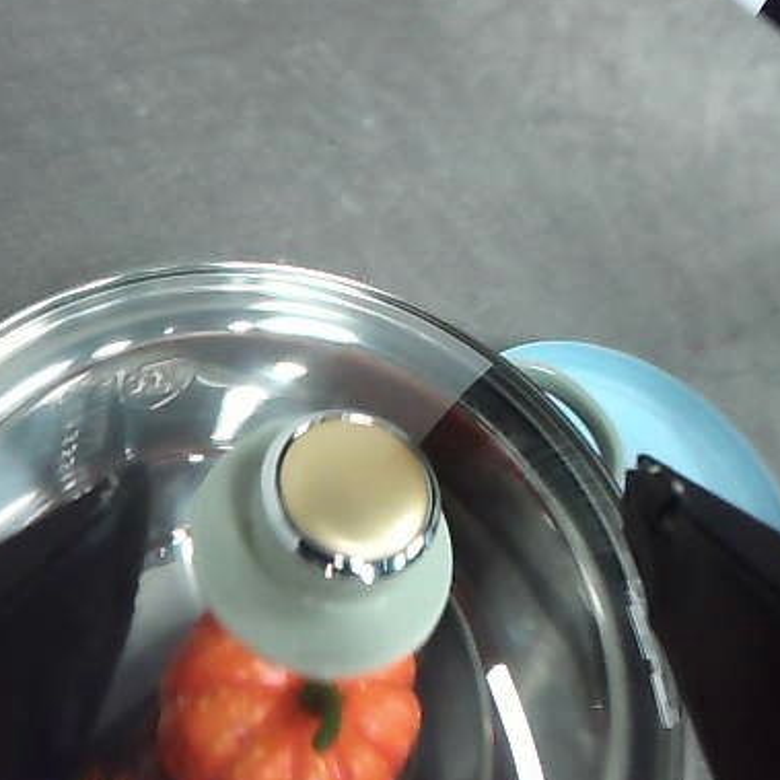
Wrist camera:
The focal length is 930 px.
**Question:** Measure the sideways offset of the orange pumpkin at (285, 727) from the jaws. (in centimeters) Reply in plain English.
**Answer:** Taken left-right from the claw, the orange pumpkin at (285, 727) is located 3.1 centimeters to the left.

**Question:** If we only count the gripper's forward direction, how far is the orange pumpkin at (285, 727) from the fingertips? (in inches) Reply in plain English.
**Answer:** Along the gripper's pointing direction, the orange pumpkin at (285, 727) lies ahead of the fingertips by 4.1 inches.

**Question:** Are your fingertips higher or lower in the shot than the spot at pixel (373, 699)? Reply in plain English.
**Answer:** The fingertips are higher in the shot.

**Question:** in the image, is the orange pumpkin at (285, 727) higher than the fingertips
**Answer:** No.

